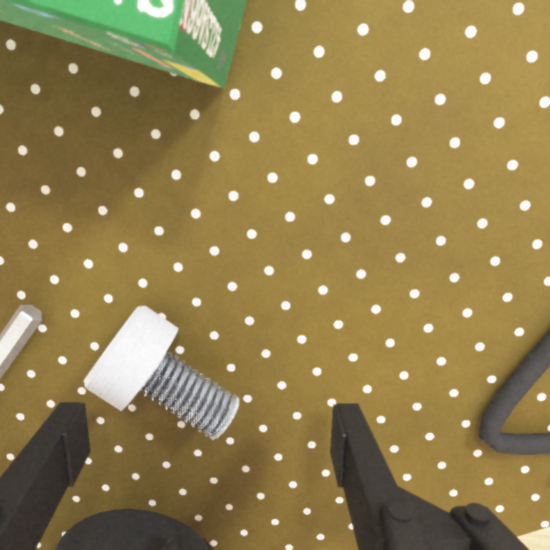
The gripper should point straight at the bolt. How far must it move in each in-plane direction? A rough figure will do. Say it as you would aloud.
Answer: fourteen millimetres to the left, seven millimetres up
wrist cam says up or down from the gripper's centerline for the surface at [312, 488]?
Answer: down
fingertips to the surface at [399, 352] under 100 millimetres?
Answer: yes
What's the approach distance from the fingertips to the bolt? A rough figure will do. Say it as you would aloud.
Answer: thirteen millimetres
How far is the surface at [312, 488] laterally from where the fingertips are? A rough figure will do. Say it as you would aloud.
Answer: thirty-four millimetres to the right
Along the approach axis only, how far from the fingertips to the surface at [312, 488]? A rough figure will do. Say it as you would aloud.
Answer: thirty-one millimetres
